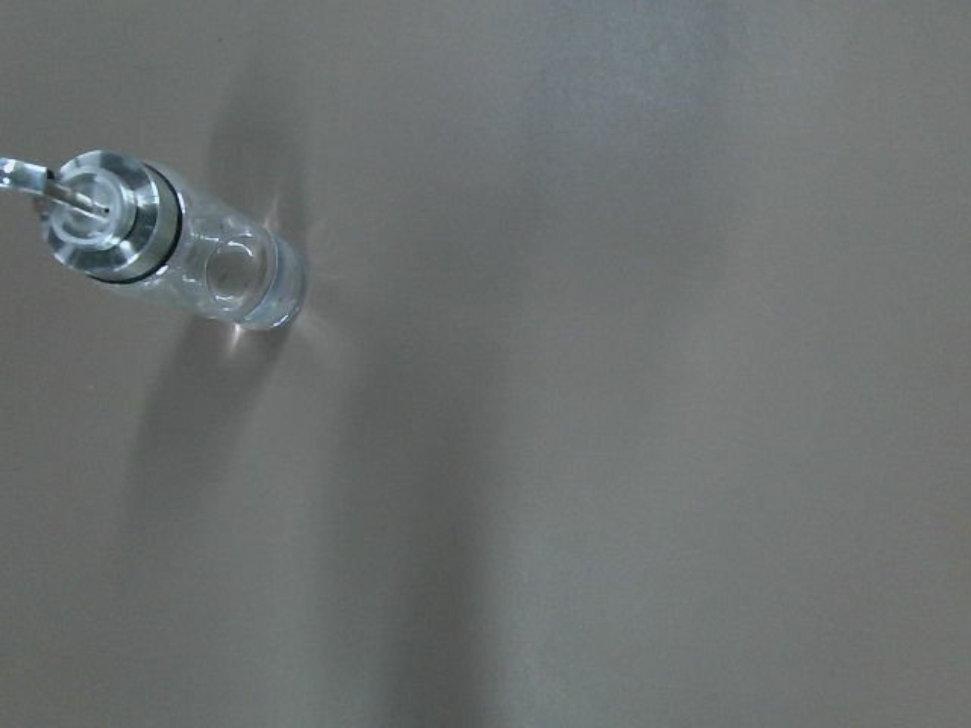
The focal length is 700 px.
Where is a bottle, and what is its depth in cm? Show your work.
Position in the image: (123, 220)
Edges: (131, 295), (169, 170)
Size in pixels = √((169 - 131)² + (295 - 170)²) = 131 px
Real size ≈ 5.6 cm
Depth = focal length × real size / size in pixels = 700 × 5.6 / 131 = 29.9 cm
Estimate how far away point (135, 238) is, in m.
0.280
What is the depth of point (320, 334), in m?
0.439
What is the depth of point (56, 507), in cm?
44.5
